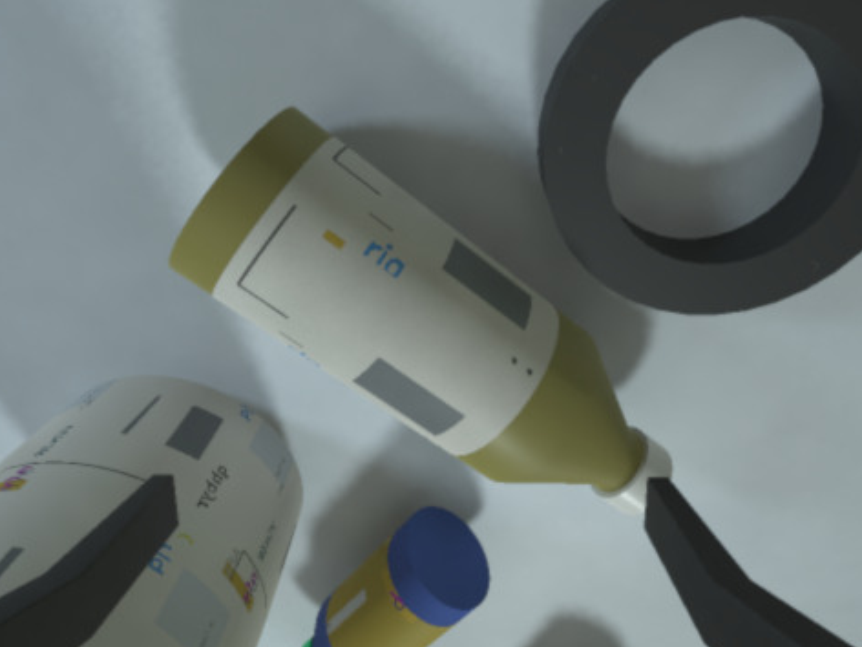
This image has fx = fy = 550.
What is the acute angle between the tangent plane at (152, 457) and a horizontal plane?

Approx. 88°.

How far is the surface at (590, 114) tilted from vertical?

Approx. 90°.

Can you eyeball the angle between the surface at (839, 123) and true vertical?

Approx. 0°.

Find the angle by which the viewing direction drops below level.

Approx. 59°.

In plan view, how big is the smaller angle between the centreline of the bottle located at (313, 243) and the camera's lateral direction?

Approx. 38°.

